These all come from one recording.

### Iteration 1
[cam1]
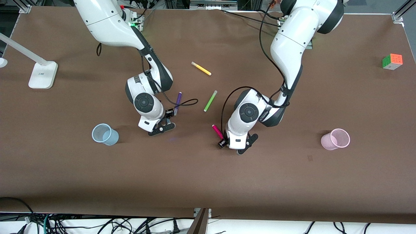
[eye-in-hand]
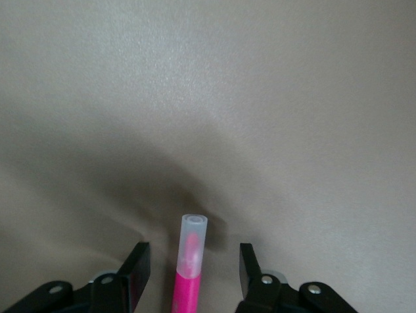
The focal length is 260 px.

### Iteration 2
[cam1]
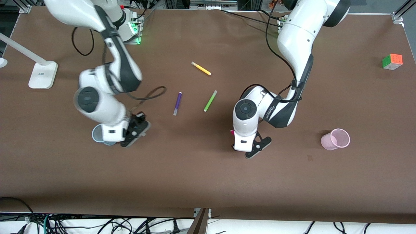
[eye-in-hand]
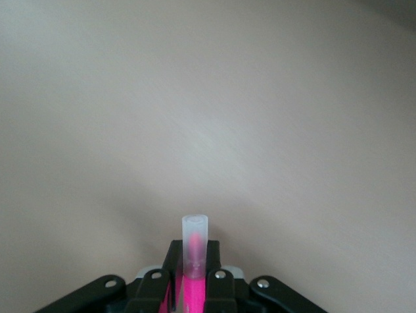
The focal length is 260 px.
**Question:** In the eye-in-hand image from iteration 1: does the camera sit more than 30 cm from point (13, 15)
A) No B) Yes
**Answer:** A) No

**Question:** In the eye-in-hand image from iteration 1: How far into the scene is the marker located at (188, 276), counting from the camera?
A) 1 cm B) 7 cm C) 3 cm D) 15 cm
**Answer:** D) 15 cm

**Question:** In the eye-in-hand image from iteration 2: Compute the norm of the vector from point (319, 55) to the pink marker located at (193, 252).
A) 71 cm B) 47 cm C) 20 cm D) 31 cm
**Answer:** C) 20 cm

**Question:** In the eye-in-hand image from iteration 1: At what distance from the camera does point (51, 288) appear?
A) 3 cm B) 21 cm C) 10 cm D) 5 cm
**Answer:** C) 10 cm

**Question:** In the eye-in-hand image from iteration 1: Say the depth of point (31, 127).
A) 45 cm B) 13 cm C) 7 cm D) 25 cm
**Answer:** B) 13 cm

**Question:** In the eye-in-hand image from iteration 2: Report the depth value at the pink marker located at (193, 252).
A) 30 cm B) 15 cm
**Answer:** B) 15 cm

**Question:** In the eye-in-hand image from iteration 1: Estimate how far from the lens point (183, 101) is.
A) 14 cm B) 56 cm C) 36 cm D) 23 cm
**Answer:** A) 14 cm

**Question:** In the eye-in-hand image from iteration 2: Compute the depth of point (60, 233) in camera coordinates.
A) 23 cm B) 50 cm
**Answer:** A) 23 cm

